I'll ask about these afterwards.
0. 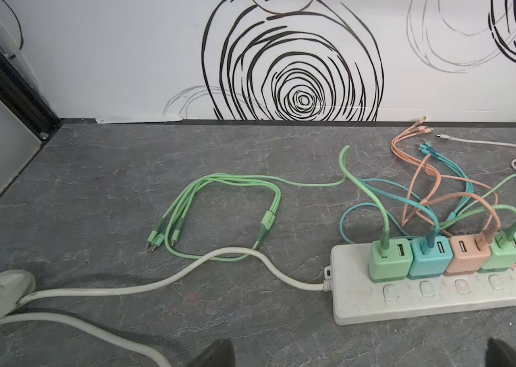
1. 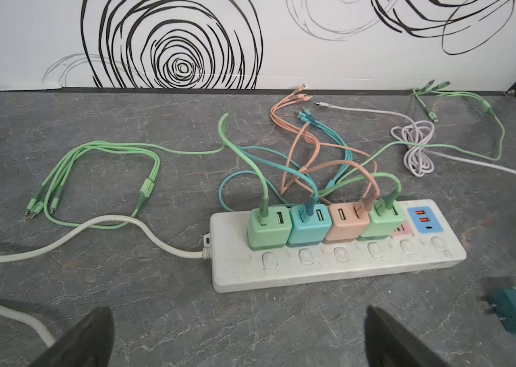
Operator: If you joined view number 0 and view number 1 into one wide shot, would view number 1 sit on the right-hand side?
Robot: Yes
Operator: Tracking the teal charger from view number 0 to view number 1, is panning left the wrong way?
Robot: No
